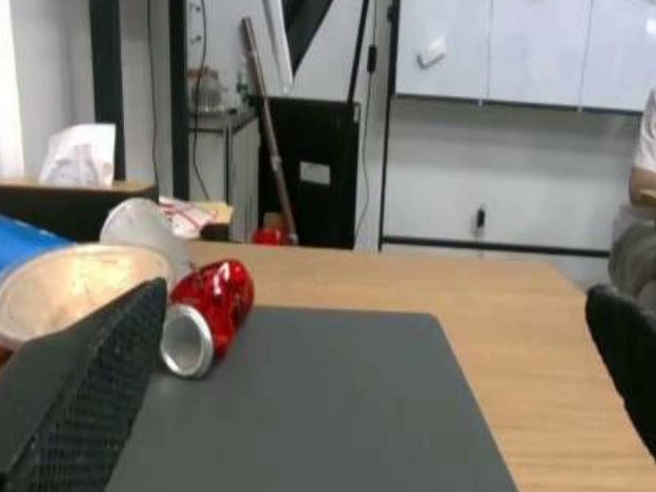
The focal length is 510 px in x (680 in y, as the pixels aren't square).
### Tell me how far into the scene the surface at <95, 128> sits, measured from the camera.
~76.0 cm

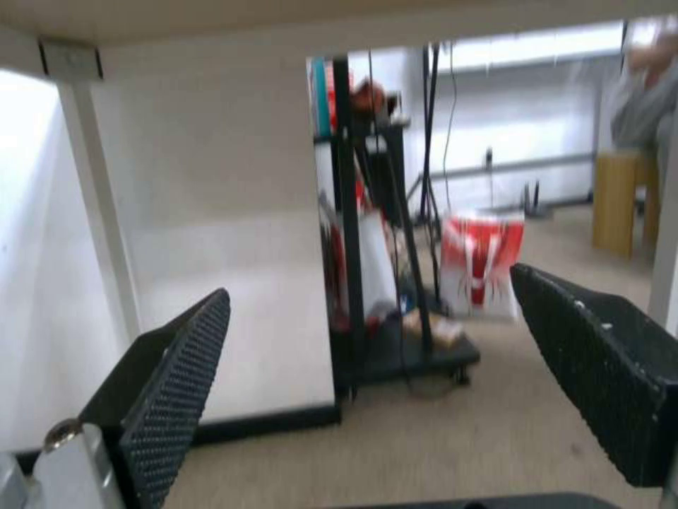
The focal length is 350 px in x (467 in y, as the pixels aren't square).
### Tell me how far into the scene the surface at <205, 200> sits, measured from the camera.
~77.6 cm

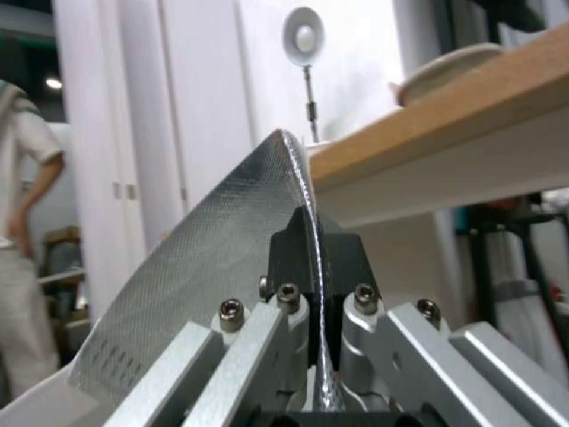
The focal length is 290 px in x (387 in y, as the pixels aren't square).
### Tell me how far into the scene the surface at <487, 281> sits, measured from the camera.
~88.7 cm

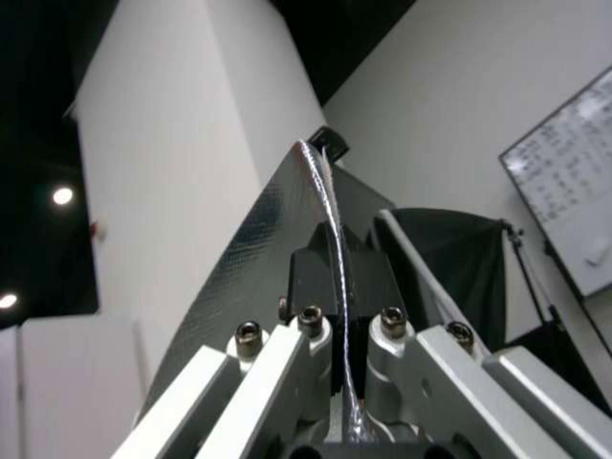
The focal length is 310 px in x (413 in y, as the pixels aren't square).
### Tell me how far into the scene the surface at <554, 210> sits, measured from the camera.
~205.0 cm

